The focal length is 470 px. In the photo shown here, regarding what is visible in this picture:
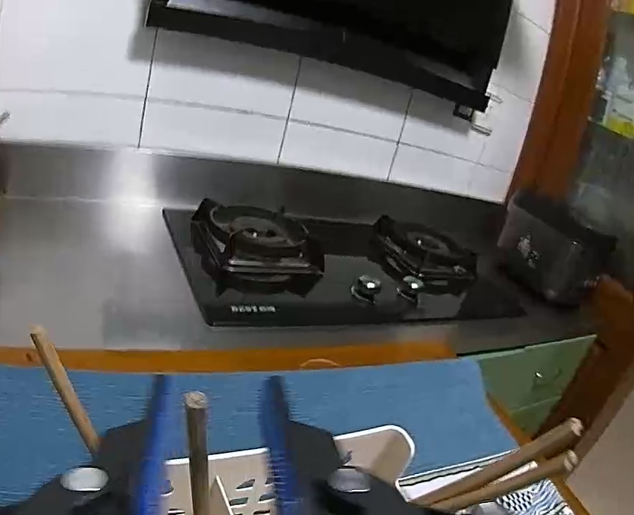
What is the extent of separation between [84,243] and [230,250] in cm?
25.8

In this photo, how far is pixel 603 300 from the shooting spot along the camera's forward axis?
44.97 inches

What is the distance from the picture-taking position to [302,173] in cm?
110.5

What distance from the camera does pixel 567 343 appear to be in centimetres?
105.1

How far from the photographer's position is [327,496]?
0.258 feet

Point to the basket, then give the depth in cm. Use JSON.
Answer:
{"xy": [251, 510], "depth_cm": 27.7}

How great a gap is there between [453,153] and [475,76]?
24.9 centimetres

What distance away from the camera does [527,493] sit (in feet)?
1.500

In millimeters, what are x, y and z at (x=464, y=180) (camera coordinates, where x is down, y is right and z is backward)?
(-232, 460, -1382)

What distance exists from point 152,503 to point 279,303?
674 millimetres

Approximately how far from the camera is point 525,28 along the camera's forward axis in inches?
48.41

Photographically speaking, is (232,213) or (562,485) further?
(232,213)

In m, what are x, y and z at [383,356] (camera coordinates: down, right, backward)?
(0.145, 0.102, -0.686)

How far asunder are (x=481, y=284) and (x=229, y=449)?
82.9 centimetres

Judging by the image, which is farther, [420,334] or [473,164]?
[473,164]

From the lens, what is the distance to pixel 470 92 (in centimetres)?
115.9

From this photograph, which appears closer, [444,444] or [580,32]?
[444,444]

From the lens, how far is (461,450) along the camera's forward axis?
19.63 inches
